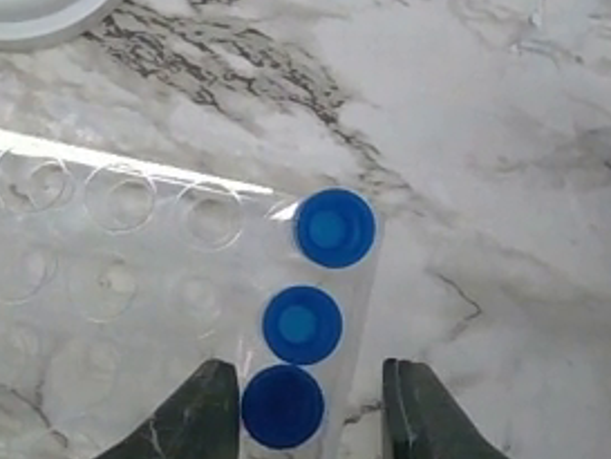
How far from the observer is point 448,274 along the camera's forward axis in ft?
0.801

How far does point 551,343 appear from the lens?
0.246 meters

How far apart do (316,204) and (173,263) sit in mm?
92

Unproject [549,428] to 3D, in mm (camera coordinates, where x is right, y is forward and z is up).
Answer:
(63, 245, -51)

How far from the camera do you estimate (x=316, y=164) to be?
0.243 m

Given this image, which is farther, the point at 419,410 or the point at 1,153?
the point at 1,153

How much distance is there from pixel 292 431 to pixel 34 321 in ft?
0.343

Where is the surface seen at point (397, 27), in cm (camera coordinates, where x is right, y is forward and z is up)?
(2.4, 24.5, 5.1)

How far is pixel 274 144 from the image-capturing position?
0.242 meters

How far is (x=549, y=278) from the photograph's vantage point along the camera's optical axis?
0.246 m

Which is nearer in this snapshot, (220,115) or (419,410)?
(419,410)

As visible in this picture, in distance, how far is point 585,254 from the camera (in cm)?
24.7

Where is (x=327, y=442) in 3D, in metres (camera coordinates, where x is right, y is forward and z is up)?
(0.006, 0.241, -0.053)

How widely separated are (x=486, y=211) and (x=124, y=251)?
0.091 metres

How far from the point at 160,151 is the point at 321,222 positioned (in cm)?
9.5

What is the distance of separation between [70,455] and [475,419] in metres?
0.101

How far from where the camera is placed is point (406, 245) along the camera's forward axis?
0.799 feet

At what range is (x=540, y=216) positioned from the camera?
246 mm

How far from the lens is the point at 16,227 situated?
23.7cm

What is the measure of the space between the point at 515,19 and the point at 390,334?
8.7cm
